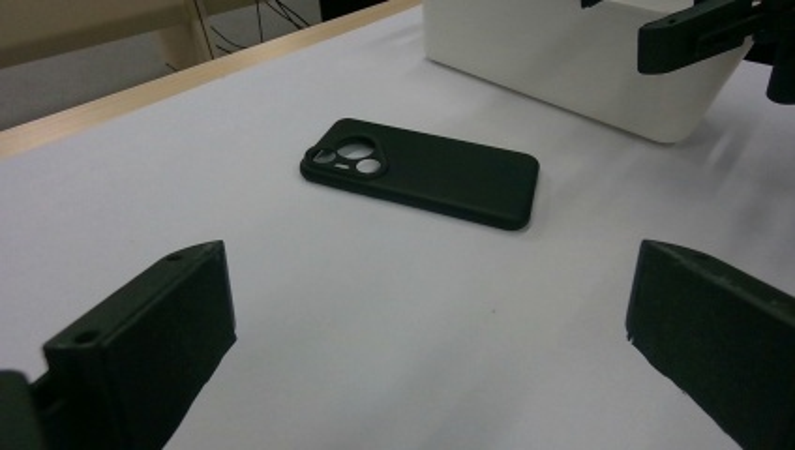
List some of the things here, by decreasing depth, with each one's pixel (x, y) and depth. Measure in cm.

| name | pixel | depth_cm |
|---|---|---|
| white plastic bin | [561, 53] | 33.3 |
| black phone case | [482, 184] | 28.0 |

